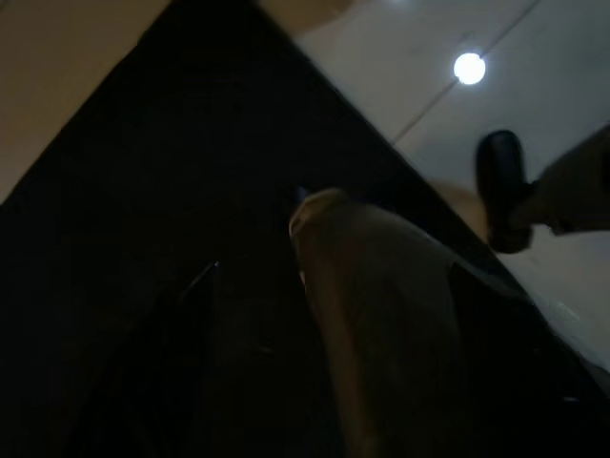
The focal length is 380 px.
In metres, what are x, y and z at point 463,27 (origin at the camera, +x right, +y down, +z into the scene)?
(0.221, -0.280, 0.530)

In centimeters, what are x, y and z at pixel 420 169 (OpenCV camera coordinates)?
(16.9, -8.6, 56.0)

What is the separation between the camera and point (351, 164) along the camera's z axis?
0.558m

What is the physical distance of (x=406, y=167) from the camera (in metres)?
0.560

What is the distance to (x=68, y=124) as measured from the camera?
522 millimetres

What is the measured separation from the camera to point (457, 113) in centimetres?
54.7

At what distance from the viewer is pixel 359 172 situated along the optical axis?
560 mm

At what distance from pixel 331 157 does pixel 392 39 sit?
182 millimetres

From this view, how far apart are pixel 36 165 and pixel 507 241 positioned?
0.677 m

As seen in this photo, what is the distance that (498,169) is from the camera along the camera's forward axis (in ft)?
1.728

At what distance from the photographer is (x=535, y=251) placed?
572 mm

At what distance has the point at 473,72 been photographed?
53.9cm

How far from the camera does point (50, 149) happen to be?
527mm

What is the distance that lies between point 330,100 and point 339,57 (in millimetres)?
58

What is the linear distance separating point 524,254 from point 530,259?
0.011 meters

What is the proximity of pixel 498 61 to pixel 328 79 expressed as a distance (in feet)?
0.798

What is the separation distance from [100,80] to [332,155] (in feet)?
1.093

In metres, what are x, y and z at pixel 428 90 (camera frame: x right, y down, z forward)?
(0.175, -0.195, 0.541)
